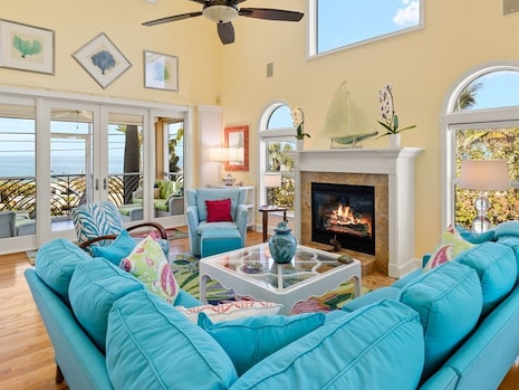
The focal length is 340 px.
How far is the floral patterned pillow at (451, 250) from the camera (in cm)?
210.5
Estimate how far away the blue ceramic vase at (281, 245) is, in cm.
280.3
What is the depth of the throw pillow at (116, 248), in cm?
220.3
